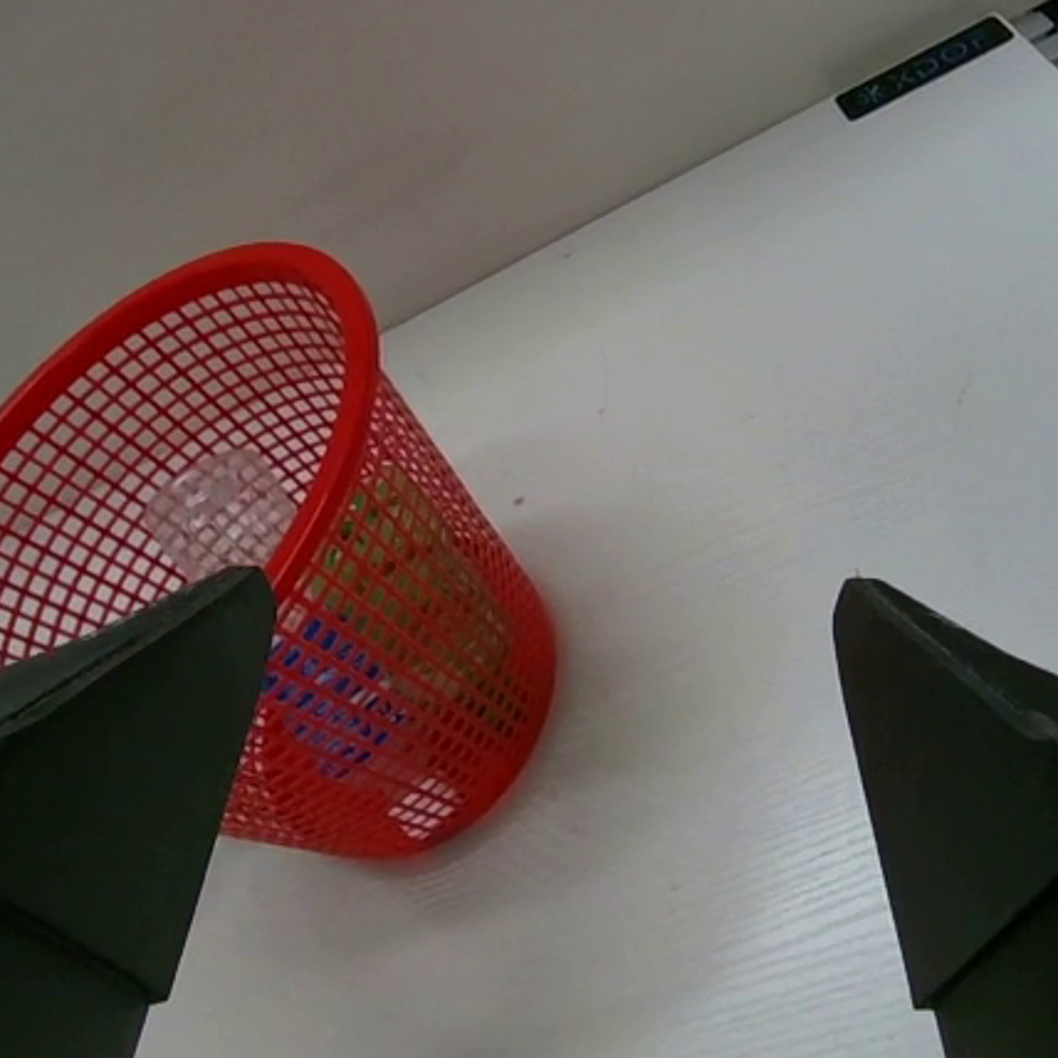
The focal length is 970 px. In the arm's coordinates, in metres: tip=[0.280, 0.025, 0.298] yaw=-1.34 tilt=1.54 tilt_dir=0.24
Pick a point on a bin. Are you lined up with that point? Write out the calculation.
Bin: pixel (122, 532)
Going straight down, the gripper lands at: (936, 966)
Gap right in the picture ≈ -0.341 m
Gap up in the picture ≈ 0.211 m
Picture right, in the arm's axes = (cos(yaw), sin(yaw)) = (cos(-1.34), sin(-1.34)) = (0.229, -0.973)
Picture up, in the arm's axes = (-sin(yaw), cos(yaw)) = (0.973, 0.229)
Move = gap right * picture right + gap up * picture up = -0.341 * (0.229, -0.973) + 0.211 * (0.973, 0.229) = (0.127, 0.380) m
New position = tip + move = (0.280, 0.025) + (0.127, 0.380) = (0.407, 0.405) m
Distance to move = sqrt(0.127^2 + 0.380^2) = 0.401 m
Lined up (within 0.02 m)? 0.401 >= 0.02, so no
